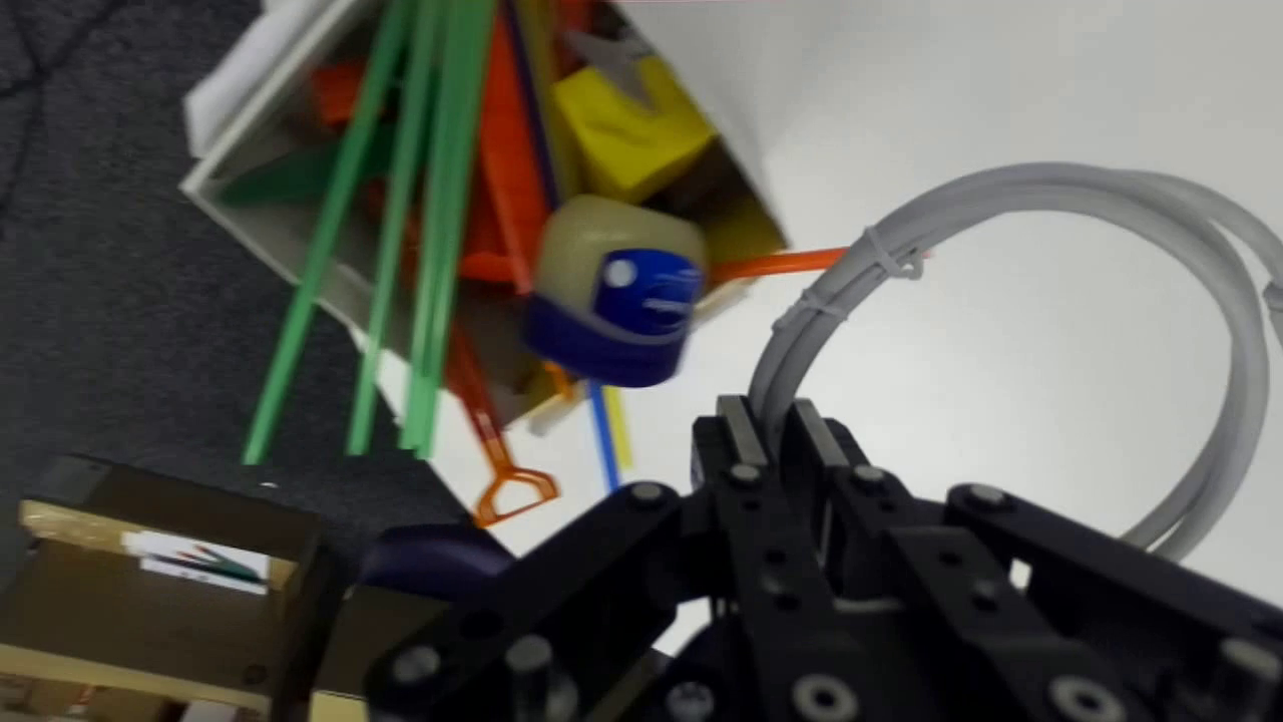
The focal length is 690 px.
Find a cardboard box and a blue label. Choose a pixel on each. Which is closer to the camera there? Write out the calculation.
Cardboard box: pixel (100, 504), depth ≈ 158.9 cm
Blue label: pixel (648, 279), depth ≈ 25.8 cm
Compare the depths: 25.8 < 158.9
Closer: blue label
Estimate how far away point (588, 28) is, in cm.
25.8
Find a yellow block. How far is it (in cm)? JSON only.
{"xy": [644, 143], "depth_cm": 27.0}
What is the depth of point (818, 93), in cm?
33.9
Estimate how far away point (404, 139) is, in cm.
26.0
